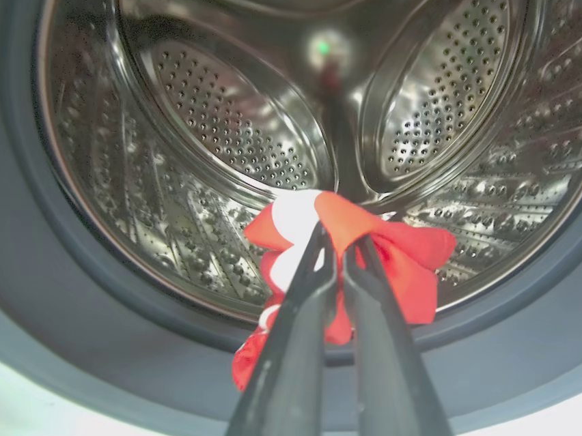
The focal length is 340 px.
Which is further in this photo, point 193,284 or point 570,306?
point 193,284

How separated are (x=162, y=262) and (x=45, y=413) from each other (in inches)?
4.56

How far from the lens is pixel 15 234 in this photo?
161mm

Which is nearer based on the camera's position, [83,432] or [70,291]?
[70,291]

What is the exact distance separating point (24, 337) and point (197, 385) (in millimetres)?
94

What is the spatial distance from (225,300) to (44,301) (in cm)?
13.4

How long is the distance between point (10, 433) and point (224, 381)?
0.446 ft

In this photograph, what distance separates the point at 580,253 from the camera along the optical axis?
0.187m

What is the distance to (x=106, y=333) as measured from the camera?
20.1 centimetres

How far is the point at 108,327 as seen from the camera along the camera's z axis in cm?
20.5

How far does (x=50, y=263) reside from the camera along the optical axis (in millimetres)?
180

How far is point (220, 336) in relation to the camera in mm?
264

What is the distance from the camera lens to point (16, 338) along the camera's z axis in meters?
0.171

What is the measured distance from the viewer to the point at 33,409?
0.771 feet

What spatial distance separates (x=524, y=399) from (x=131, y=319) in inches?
9.58

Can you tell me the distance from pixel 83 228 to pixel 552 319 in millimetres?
288

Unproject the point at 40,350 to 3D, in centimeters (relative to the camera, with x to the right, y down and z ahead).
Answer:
(-11.7, 6.2, 17.7)

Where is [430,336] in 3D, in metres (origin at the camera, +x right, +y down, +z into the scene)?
(0.113, 0.097, 0.262)

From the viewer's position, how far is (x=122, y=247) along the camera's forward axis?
0.236 m

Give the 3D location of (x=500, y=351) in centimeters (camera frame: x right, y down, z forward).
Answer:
(14.5, 9.4, 21.6)

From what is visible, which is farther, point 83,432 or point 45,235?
point 83,432
